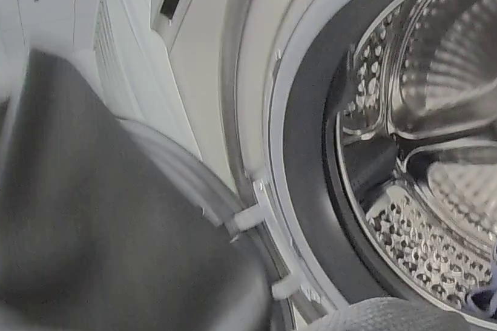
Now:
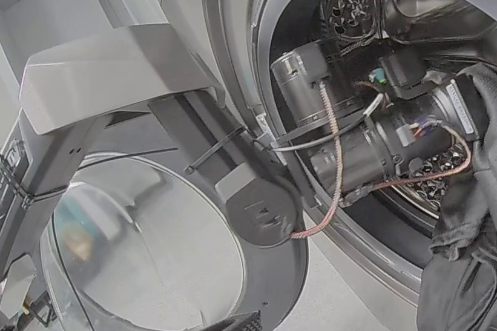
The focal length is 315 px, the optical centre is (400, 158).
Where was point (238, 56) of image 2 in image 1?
[245, 107]
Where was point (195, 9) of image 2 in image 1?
[208, 48]
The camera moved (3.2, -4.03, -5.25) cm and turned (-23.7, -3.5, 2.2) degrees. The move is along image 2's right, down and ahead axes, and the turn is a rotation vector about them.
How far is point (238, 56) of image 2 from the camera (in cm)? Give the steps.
Same point in image 1: (245, 107)
Lens distortion: too large to triangulate
Estimated depth ≈ 26.6 cm
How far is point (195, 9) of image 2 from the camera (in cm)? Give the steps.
Same point in image 1: (208, 48)
Lens distortion: too large to triangulate
Estimated depth ≈ 24.2 cm
